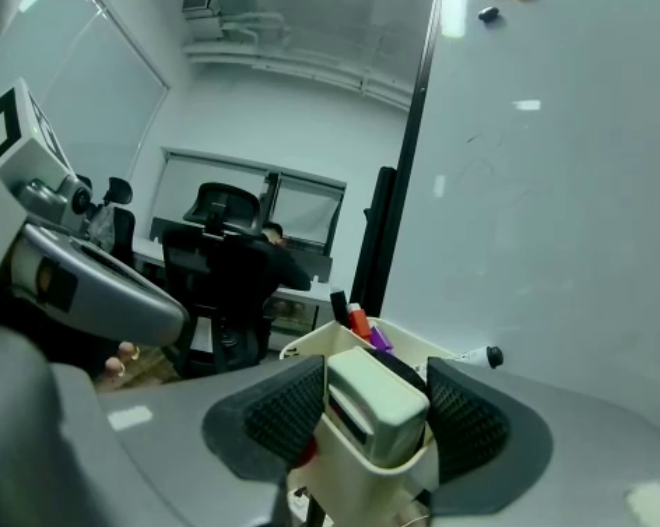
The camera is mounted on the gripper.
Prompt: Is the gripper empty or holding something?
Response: Holding something

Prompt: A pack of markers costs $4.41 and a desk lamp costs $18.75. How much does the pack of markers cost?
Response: The pack of markers costs $4.41.

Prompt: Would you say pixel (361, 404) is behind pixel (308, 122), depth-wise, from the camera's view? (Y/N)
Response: N.

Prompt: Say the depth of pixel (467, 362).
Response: Pixel (467, 362) sits about 11.2 centimeters away.

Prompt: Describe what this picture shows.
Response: A gripper with black textured pads holds a pale block over a cream container of markers beside a whiteboard, with a person and office chairs in the background.

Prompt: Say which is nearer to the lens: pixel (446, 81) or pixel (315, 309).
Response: Pixel (446, 81) is in front.

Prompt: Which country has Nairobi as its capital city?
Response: Kenya

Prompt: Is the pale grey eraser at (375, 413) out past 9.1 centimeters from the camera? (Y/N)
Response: N.

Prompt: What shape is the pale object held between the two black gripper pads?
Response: It is a rectangular block with rounded corners.

